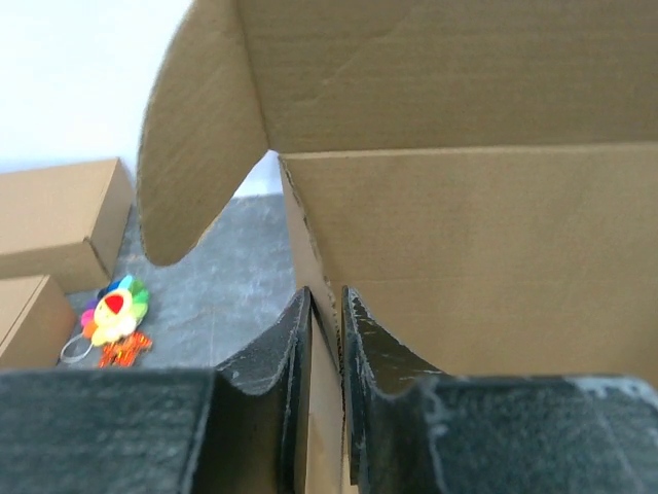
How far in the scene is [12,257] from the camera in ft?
1.289

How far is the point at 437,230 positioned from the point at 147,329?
323mm

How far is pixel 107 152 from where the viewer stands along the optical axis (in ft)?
1.767

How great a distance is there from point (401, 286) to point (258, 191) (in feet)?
1.367

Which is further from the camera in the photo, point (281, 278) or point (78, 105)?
point (78, 105)

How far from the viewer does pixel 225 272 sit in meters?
0.451

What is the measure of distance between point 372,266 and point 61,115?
511 millimetres

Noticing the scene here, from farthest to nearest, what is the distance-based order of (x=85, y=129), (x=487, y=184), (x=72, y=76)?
1. (x=85, y=129)
2. (x=72, y=76)
3. (x=487, y=184)

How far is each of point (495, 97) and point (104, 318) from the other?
385 mm

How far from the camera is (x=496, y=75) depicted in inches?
5.37

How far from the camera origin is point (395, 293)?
0.200 metres

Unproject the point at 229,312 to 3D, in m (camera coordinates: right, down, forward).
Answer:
(-0.105, 0.064, 0.405)

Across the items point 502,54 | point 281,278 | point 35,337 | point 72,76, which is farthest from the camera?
point 72,76

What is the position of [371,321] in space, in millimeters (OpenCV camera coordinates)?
(10, 20, 111)

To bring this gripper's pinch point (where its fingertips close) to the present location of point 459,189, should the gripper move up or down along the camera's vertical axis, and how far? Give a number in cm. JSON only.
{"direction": "up", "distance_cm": 4.3}

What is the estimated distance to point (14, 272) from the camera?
15.76 inches

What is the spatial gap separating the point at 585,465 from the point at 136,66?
0.563 meters

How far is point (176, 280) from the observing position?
44.3 cm

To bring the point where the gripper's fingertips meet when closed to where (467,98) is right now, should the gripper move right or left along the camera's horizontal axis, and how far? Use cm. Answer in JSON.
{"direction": "right", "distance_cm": 4.8}

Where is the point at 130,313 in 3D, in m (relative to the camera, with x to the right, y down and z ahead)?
(-0.195, 0.062, 0.381)

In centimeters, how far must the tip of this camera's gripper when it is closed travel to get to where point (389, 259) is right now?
4.7

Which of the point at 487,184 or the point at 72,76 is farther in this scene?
the point at 72,76

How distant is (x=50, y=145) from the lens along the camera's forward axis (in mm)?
525

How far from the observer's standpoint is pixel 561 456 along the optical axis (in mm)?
30

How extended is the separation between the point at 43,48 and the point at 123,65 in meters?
0.084

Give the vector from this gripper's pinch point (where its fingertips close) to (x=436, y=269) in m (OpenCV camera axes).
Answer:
(0.051, -0.008, 0.047)

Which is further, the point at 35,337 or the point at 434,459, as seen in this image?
the point at 35,337
